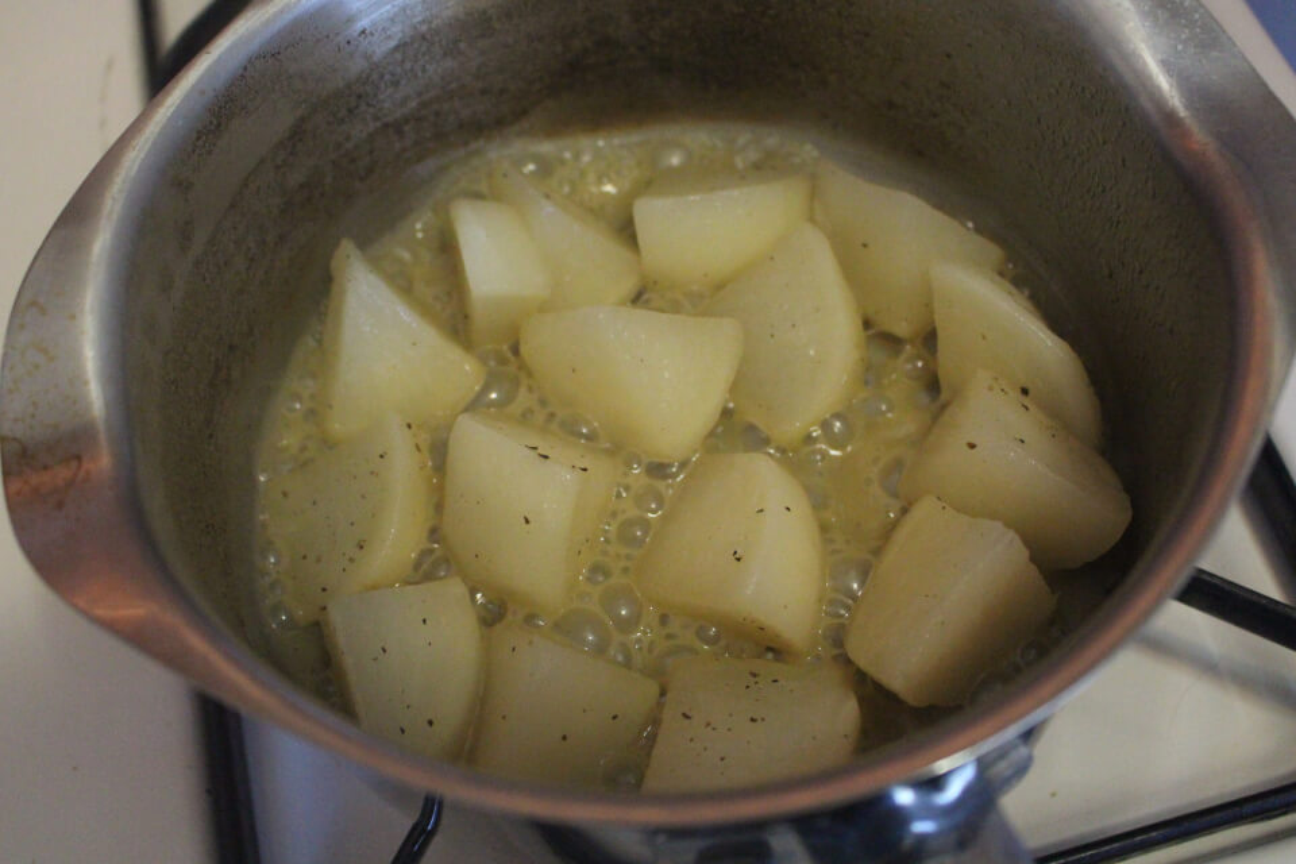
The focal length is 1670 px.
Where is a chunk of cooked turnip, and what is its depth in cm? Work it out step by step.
Pixel: (1019, 474)
Edge pixels: (936, 423), (1119, 536)
Size in the image = √((1119 − 936)² + (536 − 423)²) = 215 px
Actual size ≈ 3.7 cm
Depth = focal length × actual size / size in the image = 1670 × 3.7 / 215 = 28.7 cm
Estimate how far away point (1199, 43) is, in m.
0.265
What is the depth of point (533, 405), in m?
0.322
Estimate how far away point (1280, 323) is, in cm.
24.3
